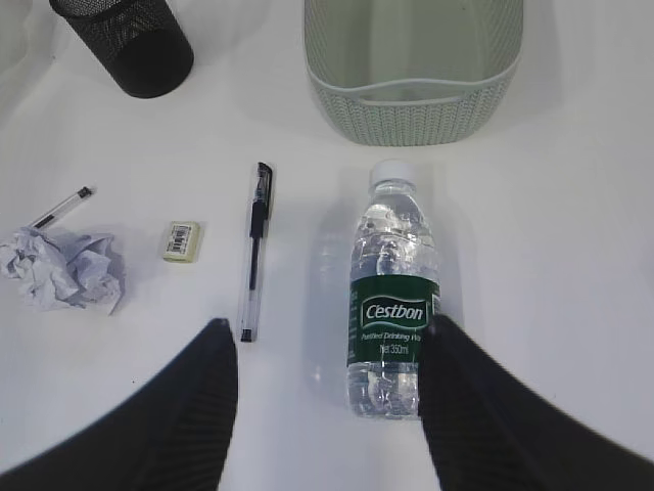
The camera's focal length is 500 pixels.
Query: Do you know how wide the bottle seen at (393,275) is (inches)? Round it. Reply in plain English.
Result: Width-wise, the bottle seen at (393,275) comes in at 2 inches.
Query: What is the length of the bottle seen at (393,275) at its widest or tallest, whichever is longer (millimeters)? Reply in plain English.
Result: Judging from the image, the bottle seen at (393,275) is about 175 millimeters long.
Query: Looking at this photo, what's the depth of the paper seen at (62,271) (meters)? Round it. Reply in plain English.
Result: The camera sees the paper seen at (62,271) at a depth of 0.36 meters.
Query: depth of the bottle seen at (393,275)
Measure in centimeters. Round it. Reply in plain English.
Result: The bottle seen at (393,275) sits 32 centimeters from the camera.
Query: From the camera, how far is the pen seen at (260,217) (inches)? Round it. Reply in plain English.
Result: The camera sees the pen seen at (260,217) at a depth of 16 inches.
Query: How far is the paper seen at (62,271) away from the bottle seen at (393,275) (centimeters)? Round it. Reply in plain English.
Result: The distance separating the paper seen at (62,271) and the bottle seen at (393,275) is roughly 23 centimeters.
